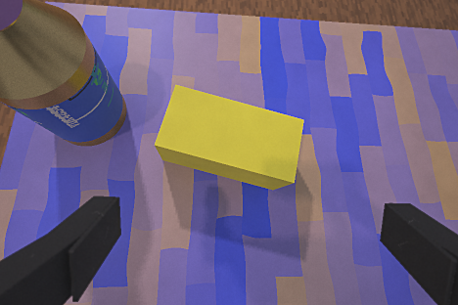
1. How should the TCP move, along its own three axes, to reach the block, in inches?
0.3 inches left, 0.2 inches up and 3.9 inches forward
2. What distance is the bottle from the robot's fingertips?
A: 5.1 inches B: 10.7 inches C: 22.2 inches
A
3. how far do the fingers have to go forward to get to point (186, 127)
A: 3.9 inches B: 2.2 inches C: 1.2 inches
A
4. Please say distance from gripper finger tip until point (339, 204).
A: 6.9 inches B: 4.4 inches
A
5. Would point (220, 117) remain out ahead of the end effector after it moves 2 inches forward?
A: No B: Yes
B
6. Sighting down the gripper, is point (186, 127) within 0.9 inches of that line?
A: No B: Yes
A
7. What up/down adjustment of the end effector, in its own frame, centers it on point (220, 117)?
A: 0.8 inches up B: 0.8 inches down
A
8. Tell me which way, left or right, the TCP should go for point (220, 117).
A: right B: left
B
